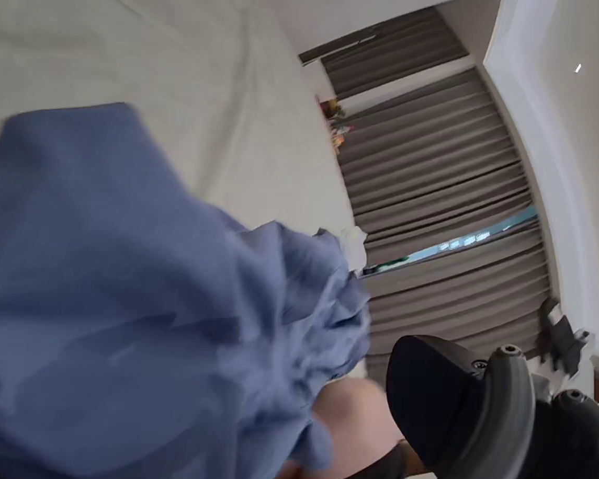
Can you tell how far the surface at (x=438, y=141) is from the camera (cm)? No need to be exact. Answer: 306
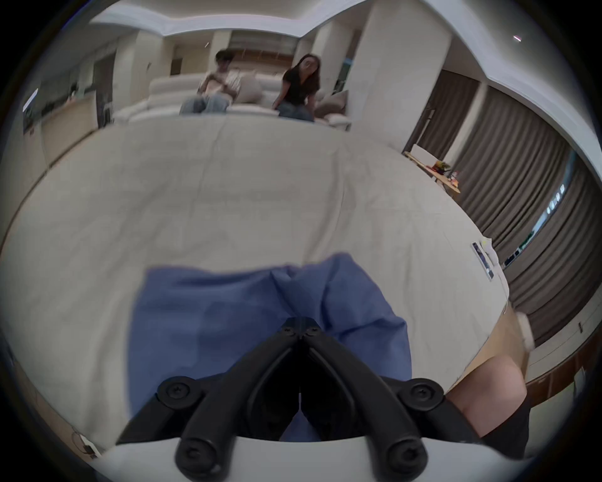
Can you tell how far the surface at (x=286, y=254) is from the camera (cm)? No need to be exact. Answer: 21
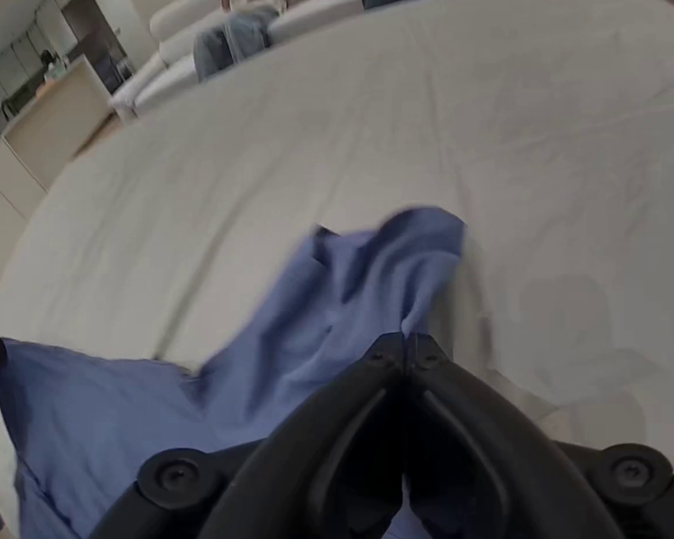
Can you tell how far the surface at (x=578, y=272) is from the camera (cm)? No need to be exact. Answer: 16
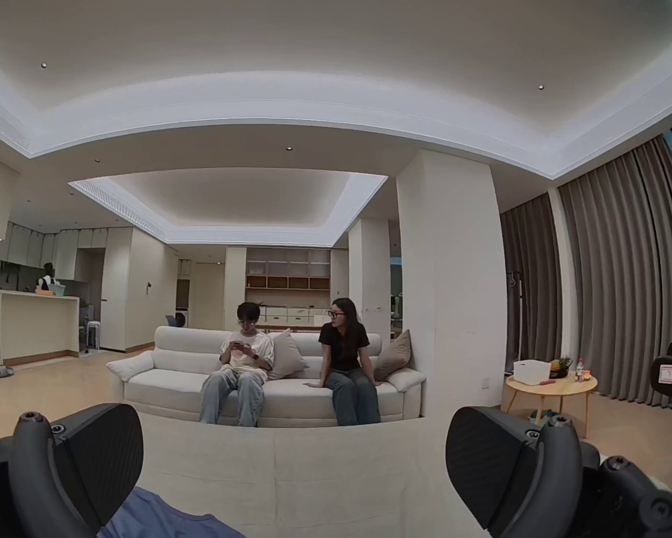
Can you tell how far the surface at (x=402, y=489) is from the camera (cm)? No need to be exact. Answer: 60
